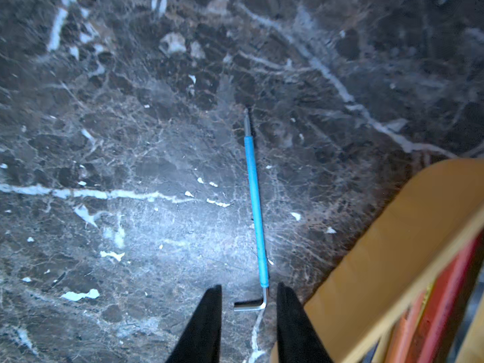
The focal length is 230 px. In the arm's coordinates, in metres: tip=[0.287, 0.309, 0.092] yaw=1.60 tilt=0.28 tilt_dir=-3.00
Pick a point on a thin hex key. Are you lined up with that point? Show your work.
Thin hex key: at (255, 204)
Spot straight below the gripper: (251, 217)
Offset right in the picture ≈ 0.002 m
Offset up in the picture ≈ 0.010 m
Picture right, in the arm's axes = (cos(yaw), sin(yaw)) = (cos(1.60), sin(1.60)) = (-0.029, 1.000)
Picture up, in the arm's axes = (-sin(yaw), cos(yaw)) = (-1.000, -0.029)
Move = offset right * picture right + offset up * picture up = 0.002 * (-0.029, 1.000) + 0.010 * (-1.000, -0.029) = (-0.010, 0.002) m
New position = tip + move = (0.287, 0.309) + (-0.010, 0.002) = (0.277, 0.311) m
Length of the move = sqrt((-0.010)^2 + 0.002^2) = 0.010 m
Lined up (within 0.02 m)? 0.010 < 0.02, so yes
